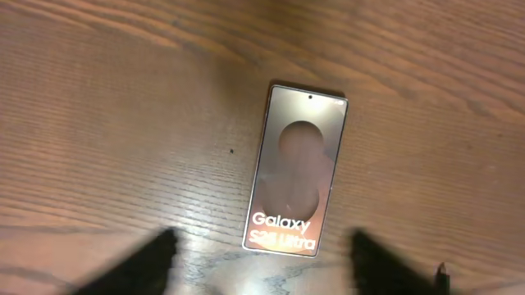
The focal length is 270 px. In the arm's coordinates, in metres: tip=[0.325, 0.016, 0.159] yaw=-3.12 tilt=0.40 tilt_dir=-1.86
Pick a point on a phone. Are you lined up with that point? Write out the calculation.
Phone: at (305, 113)
Where the gripper would land: (241, 169)
Gap right in the picture ≈ 0.060 m
Gap up in the picture ≈ 0.055 m
Picture right, in the arm's axes = (cos(yaw), sin(yaw)) = (cos(-3.12), sin(-3.12)) = (-1.000, -0.022)
Picture up, in the arm's axes = (-sin(yaw), cos(yaw)) = (0.022, -1.000)
Move = gap right · picture right + gap up · picture up = 0.060 · (-1.000, -0.022) + 0.055 · (0.022, -1.000) = (-0.059, -0.056) m
Goal = tip + move = (0.325, 0.016) + (-0.059, -0.056) = (0.266, -0.040) m
Length of the move = √((-0.059)² + (-0.056)²) = 0.081 m
Lined up (within 0.02 m)? 0.081 ≥ 0.02, so no
